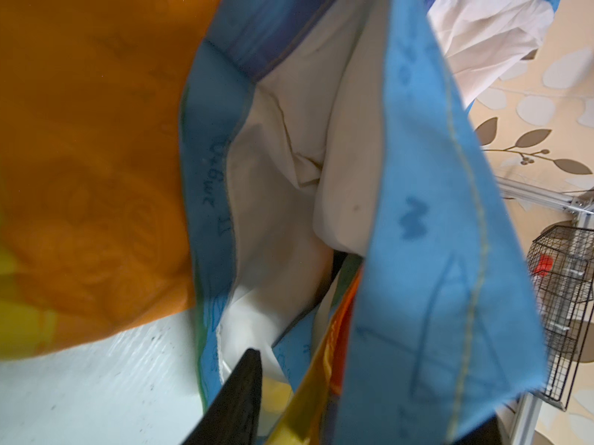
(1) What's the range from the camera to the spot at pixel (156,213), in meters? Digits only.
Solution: 0.093
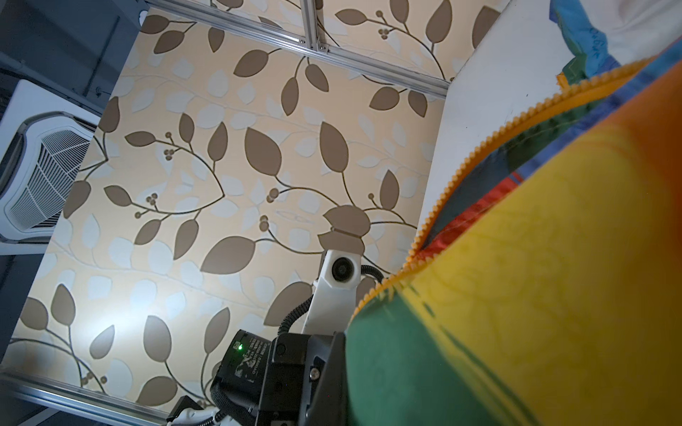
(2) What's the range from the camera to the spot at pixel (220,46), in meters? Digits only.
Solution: 0.731
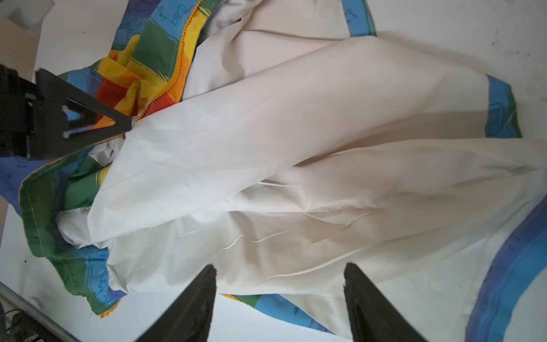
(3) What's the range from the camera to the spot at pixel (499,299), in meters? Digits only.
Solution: 0.152
